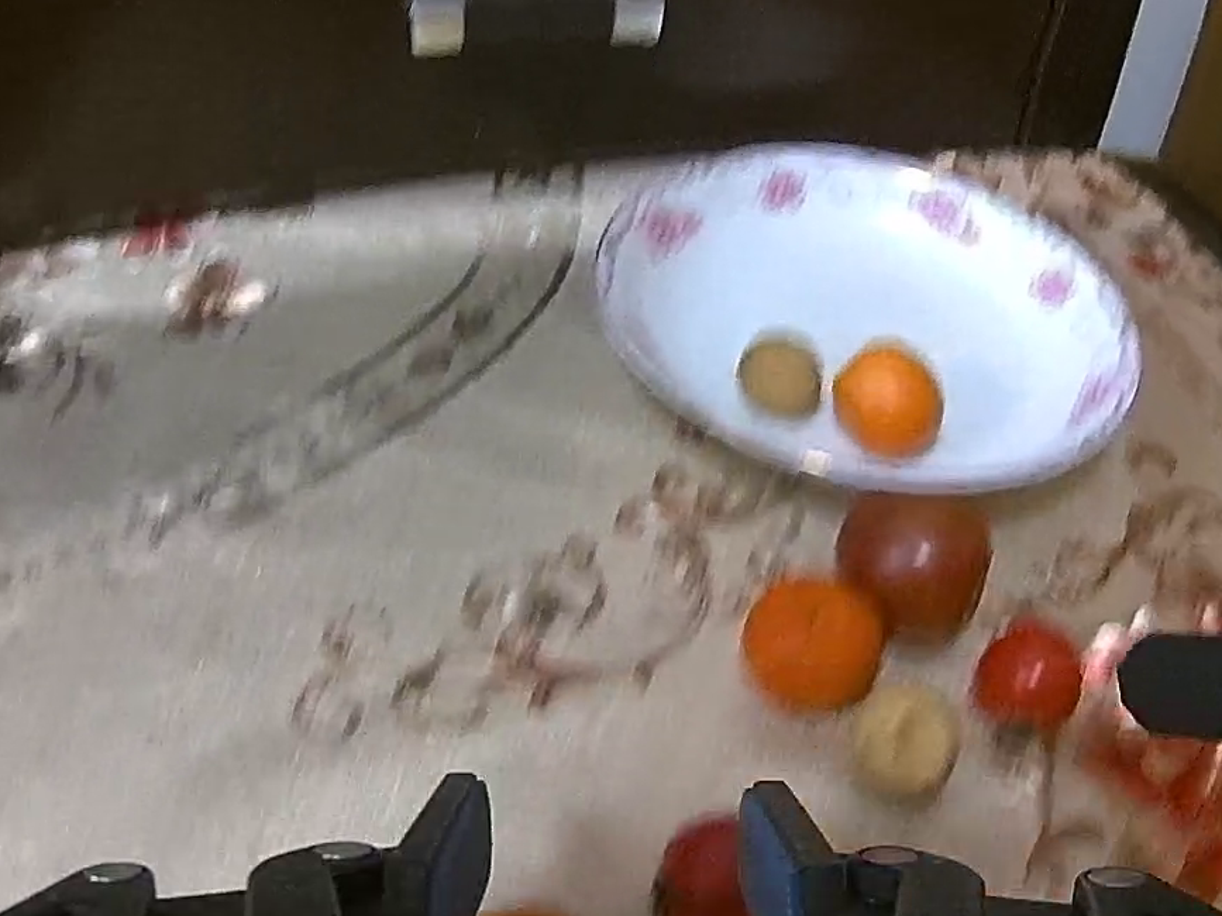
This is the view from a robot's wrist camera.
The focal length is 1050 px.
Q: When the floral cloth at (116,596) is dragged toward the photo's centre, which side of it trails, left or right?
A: left
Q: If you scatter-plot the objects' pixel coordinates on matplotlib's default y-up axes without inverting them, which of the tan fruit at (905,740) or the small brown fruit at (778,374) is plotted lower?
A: the small brown fruit
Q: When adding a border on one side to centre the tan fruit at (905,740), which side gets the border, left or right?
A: right
